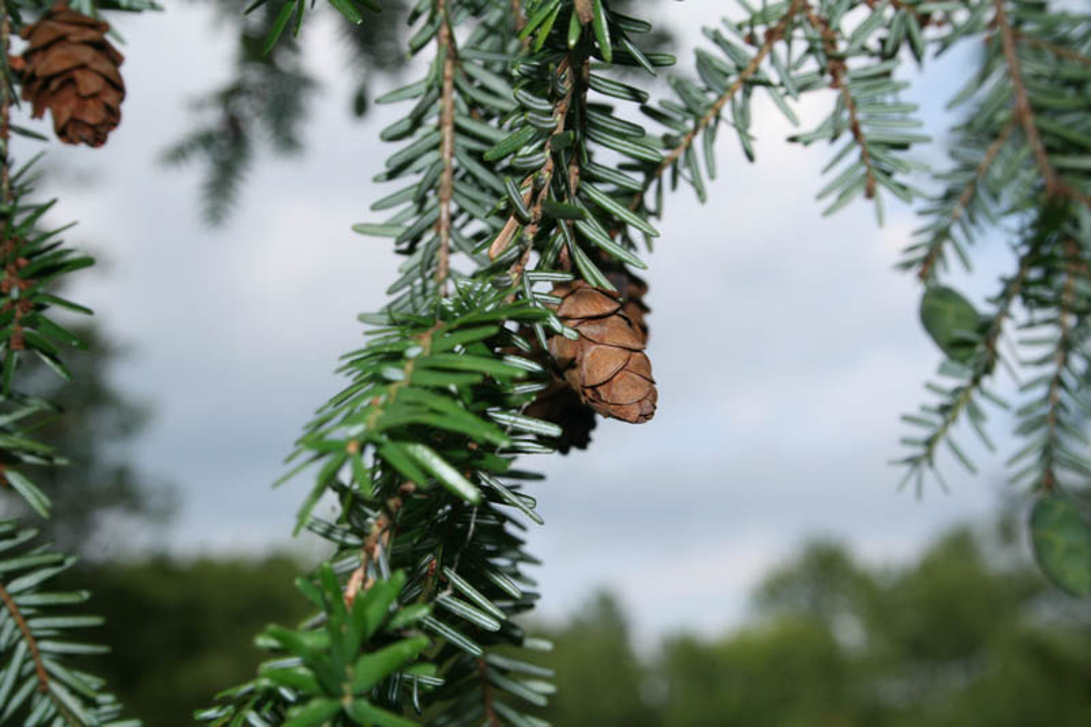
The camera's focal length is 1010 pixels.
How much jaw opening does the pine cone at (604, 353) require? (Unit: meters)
0.011 m
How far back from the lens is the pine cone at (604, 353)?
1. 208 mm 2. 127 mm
2
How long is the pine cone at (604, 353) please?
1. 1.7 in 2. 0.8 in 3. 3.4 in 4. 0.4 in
2
